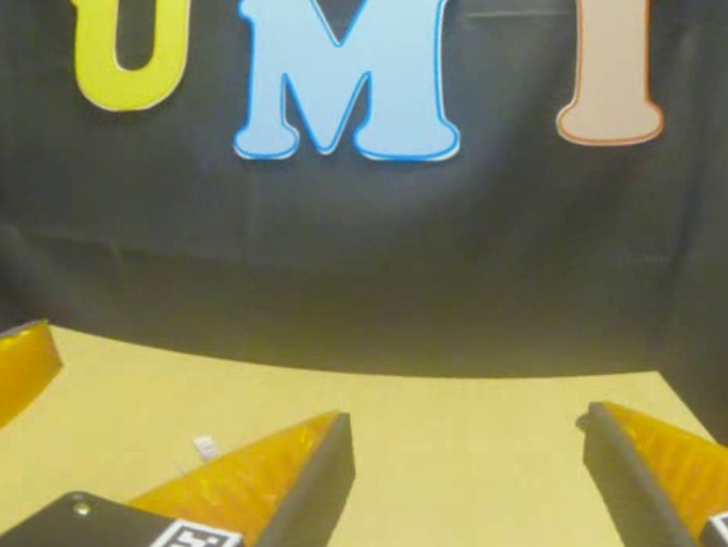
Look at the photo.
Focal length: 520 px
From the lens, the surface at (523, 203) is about sixty-four centimetres away.
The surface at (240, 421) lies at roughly sixty-one centimetres from the camera.
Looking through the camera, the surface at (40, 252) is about eighty-seven centimetres away.
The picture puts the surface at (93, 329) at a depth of ninety centimetres.
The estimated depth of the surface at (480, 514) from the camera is forty-four centimetres.
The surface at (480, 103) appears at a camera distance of sixty centimetres.
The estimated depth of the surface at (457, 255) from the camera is sixty-nine centimetres.
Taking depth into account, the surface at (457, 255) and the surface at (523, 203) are twelve centimetres apart.
